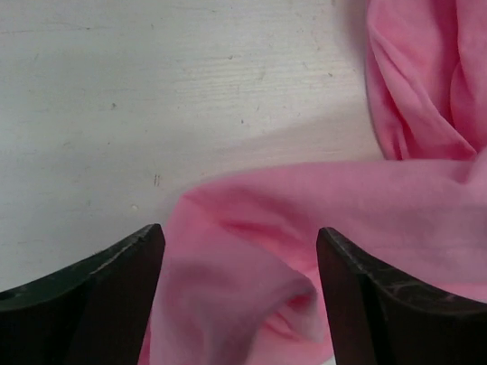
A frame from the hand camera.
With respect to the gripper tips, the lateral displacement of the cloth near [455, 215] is 0.098m to the right.
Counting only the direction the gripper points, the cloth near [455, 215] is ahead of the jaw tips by 0.013m.
